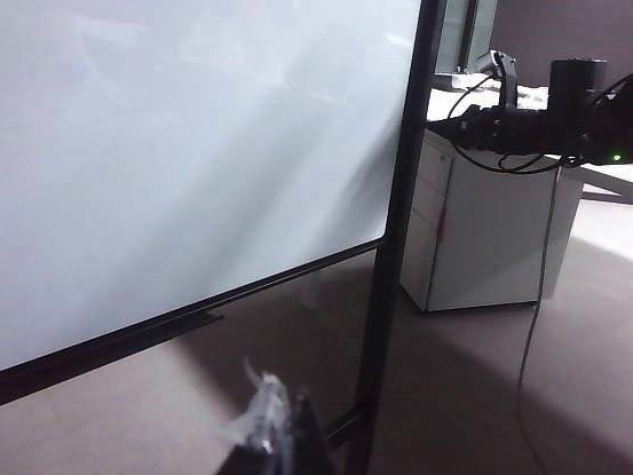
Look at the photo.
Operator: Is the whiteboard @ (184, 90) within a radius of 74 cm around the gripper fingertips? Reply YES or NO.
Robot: YES
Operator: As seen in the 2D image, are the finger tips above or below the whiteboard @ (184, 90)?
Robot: below
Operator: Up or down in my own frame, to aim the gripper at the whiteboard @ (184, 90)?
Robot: down
